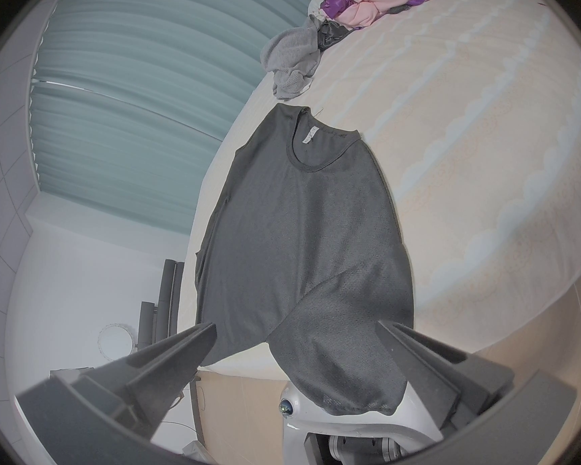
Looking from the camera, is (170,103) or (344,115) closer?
(344,115)

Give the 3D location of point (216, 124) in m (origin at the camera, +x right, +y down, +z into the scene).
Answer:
(-0.678, -0.998, 1.391)

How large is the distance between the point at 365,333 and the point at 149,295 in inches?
104.42

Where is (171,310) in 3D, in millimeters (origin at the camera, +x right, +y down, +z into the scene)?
(-1486, 952, 1790)

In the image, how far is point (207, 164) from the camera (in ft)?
5.54

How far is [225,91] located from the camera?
1.18m

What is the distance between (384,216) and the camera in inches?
5.20

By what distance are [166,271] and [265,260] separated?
2444 mm

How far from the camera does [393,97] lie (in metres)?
0.15

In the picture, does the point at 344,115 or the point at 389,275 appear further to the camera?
the point at 344,115

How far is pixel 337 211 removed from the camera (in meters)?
0.17

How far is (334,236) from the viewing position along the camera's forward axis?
0.17 meters

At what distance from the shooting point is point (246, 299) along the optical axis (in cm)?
26.8

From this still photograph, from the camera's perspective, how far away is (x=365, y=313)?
0.390 feet

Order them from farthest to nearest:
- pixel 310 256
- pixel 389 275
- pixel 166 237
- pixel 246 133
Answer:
pixel 166 237 > pixel 246 133 > pixel 310 256 > pixel 389 275

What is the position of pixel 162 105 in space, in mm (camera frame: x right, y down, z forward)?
(-1119, -1123, 1112)

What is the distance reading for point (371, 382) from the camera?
0.10 metres

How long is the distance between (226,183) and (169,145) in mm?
1581

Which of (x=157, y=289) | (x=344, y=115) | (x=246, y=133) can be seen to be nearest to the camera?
(x=344, y=115)

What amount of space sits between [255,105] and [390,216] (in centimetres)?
85.1

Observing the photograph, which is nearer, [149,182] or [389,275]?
[389,275]

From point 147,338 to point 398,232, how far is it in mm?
2491

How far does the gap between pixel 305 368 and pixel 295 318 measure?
0.172ft
